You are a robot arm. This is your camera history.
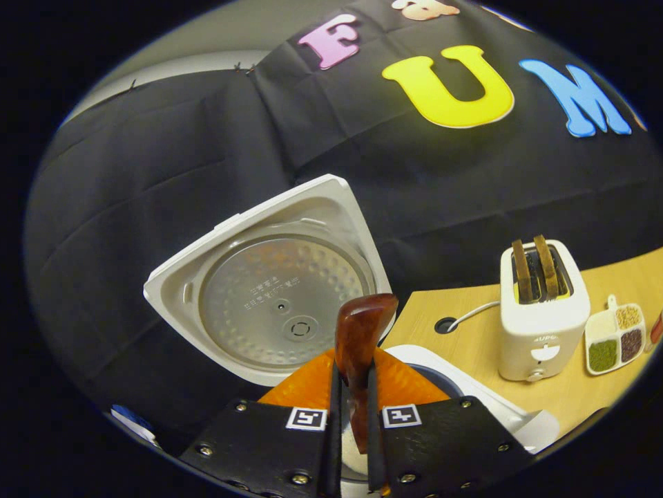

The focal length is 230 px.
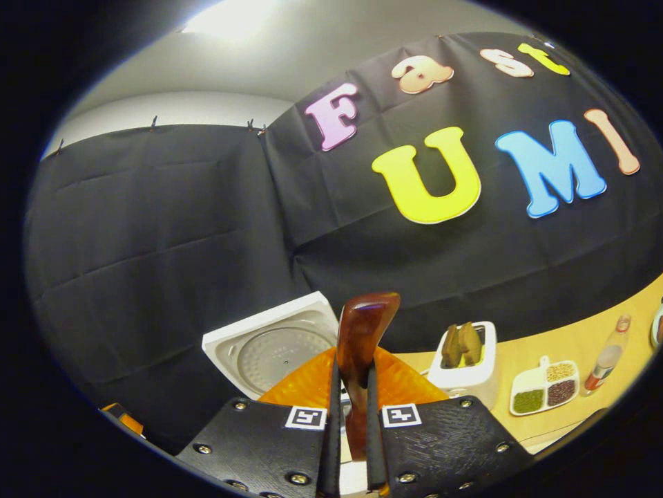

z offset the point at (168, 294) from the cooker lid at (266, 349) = 29.3 centimetres
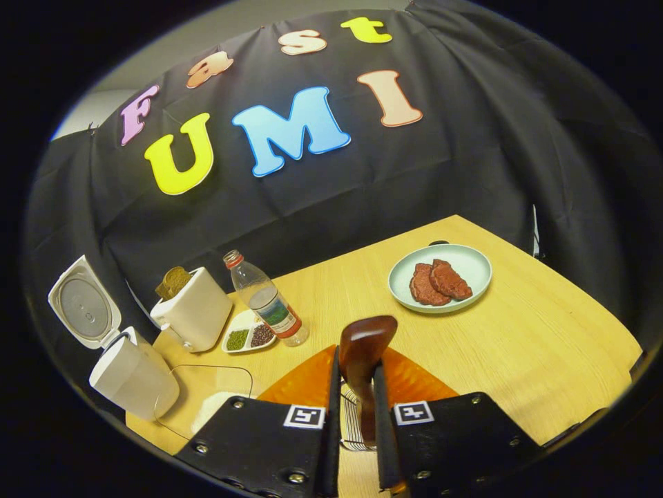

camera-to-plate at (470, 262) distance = 37.8 centimetres
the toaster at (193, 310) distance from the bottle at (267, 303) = 26.5 centimetres
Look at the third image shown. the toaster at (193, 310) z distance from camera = 45.4 centimetres
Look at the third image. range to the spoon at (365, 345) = 9.7 centimetres
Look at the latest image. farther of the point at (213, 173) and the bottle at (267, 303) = the point at (213, 173)
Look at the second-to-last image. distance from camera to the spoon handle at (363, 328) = 9.5 centimetres
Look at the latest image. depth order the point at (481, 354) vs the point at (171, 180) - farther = the point at (171, 180)
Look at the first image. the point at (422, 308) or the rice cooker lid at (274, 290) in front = the rice cooker lid at (274, 290)
